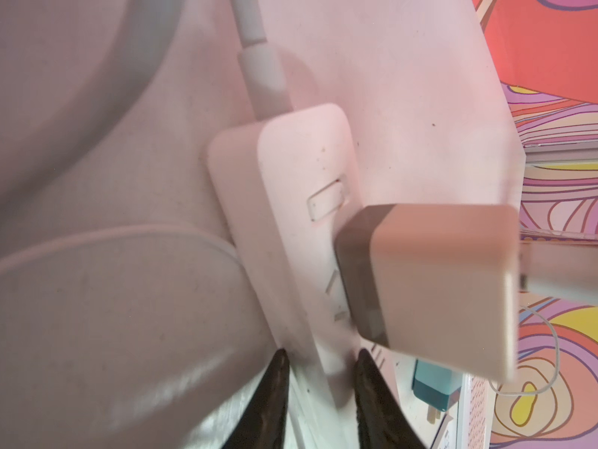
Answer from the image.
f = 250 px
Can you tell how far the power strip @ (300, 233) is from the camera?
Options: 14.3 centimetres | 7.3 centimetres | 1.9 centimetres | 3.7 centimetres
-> 7.3 centimetres
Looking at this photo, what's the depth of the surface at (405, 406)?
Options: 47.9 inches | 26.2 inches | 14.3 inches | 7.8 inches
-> 7.8 inches
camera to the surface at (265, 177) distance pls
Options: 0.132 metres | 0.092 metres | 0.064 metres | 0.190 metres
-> 0.064 metres
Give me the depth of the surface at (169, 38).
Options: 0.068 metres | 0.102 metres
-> 0.068 metres
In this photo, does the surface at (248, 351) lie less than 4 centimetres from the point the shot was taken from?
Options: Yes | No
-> No
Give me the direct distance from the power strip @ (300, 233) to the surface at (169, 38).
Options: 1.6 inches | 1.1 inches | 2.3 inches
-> 2.3 inches
